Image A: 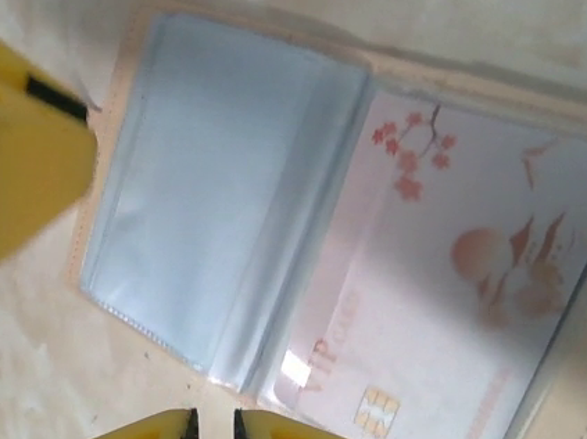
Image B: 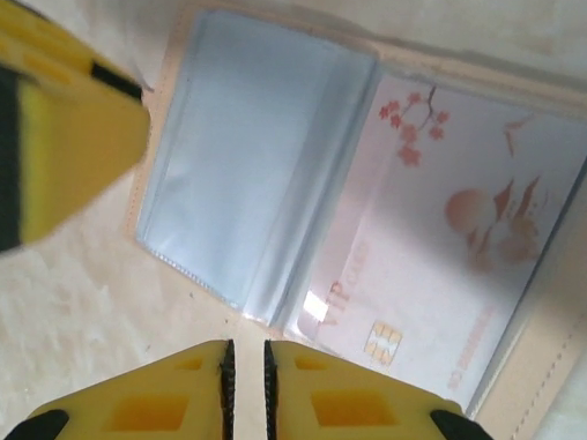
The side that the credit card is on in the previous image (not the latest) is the right.
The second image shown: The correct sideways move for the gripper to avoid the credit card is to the left.
